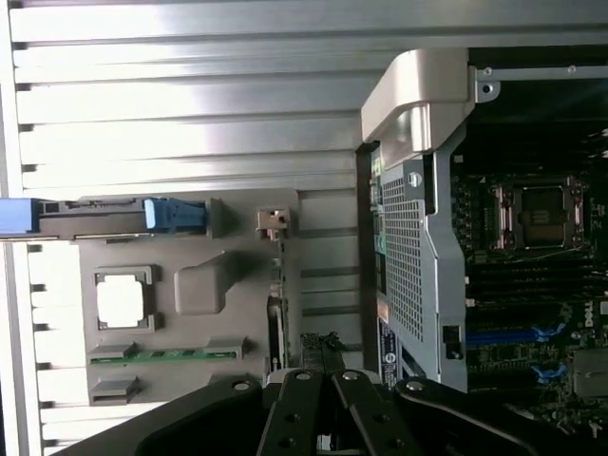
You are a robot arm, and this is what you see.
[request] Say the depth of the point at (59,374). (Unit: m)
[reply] From the lens, the point at (59,374) is about 0.380 m away.
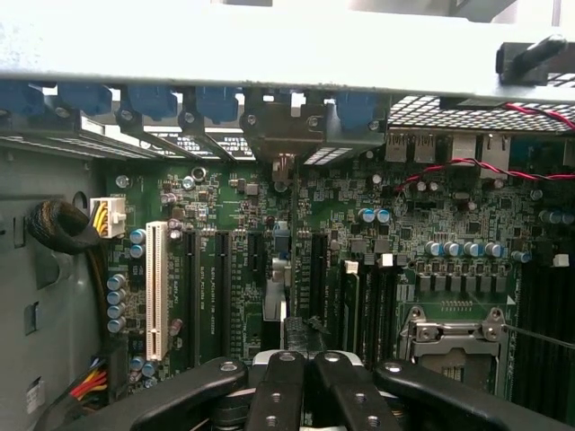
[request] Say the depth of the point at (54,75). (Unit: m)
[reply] From the lens, the point at (54,75) is about 0.074 m away.
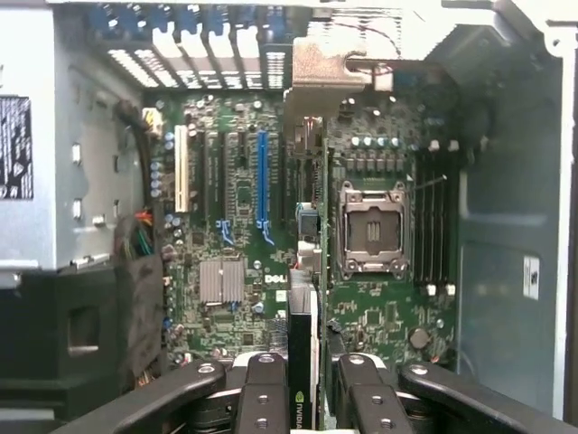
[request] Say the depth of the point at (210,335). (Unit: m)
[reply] From the lens, the point at (210,335) is about 0.372 m away.
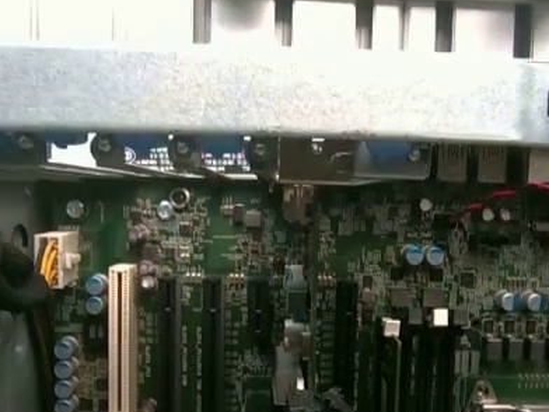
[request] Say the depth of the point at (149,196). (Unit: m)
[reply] From the lens, the point at (149,196) is about 0.257 m away.
